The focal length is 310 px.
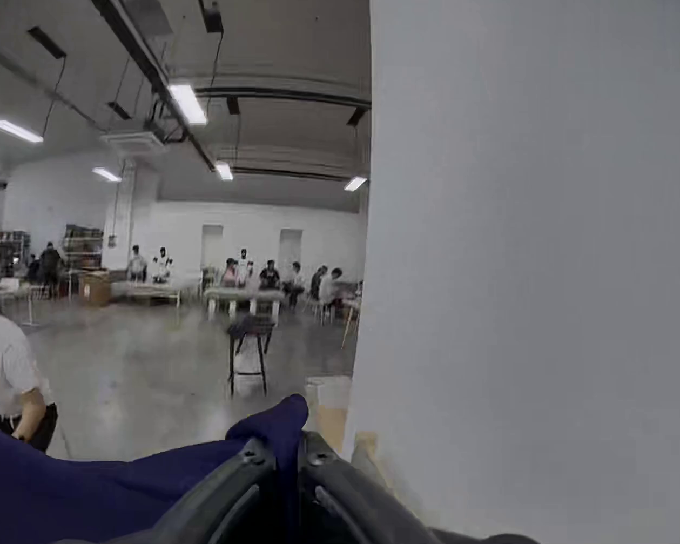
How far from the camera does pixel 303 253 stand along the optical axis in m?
8.147

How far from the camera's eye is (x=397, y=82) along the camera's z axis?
96.6cm

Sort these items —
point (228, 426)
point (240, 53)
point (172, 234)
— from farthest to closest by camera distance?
point (172, 234) > point (240, 53) > point (228, 426)

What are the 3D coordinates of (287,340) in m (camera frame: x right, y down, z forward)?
(-0.895, 1.163, 5.109)

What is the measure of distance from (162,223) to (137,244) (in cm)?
87.3

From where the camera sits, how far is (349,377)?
3.580 meters

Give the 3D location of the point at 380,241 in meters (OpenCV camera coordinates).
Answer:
(0.145, -0.108, 1.092)

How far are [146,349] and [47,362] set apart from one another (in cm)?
142.1

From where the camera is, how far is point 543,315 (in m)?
0.380

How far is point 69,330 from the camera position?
3.628 meters

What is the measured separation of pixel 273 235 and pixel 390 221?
7224mm

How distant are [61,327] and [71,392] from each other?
277.1 centimetres

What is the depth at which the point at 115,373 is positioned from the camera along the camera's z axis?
2646mm

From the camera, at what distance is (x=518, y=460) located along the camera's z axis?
35.0 cm

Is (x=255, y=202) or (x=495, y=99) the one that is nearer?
(x=495, y=99)

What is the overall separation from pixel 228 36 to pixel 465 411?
19.907 ft

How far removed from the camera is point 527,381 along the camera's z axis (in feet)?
1.259

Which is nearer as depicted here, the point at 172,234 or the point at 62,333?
the point at 62,333

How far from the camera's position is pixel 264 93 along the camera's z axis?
12.725ft

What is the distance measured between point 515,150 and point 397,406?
0.685 meters

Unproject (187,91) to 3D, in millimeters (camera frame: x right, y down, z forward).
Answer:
(-1827, -2369, 3178)

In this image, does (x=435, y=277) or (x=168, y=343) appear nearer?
(x=435, y=277)

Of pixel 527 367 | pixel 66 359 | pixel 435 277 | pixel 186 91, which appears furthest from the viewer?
pixel 186 91
